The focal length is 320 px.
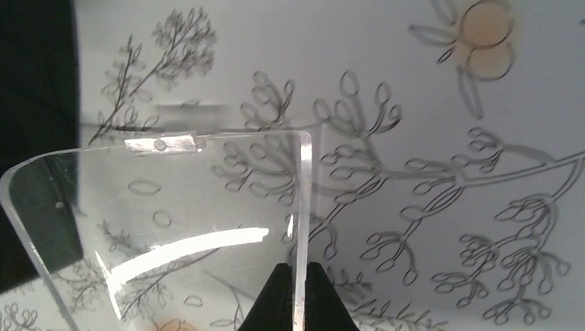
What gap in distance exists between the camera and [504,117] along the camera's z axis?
0.07 meters

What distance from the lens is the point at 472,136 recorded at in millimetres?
77

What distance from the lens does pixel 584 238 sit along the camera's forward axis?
0.253ft

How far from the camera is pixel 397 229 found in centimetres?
8.7

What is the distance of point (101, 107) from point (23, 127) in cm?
2.0

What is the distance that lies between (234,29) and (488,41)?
6.1 cm

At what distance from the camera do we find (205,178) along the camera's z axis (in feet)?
0.31

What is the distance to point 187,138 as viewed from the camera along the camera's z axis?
92mm

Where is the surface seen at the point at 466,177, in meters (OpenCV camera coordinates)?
(0.044, 0.003, 0.079)

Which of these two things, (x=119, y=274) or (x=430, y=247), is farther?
(x=119, y=274)

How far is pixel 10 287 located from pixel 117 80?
7.6 centimetres

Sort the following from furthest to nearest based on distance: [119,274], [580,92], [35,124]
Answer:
[119,274] > [35,124] > [580,92]

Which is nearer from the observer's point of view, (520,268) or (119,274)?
(520,268)

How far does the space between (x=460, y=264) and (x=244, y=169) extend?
0.214 ft

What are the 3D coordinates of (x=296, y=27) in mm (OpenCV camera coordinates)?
(1, -34, 79)

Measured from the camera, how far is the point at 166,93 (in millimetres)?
91

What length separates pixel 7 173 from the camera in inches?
3.55

